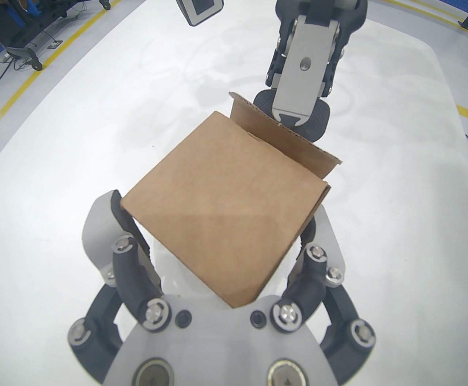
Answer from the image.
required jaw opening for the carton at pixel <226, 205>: 8.5 cm.
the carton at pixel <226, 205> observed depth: 9.3 cm.
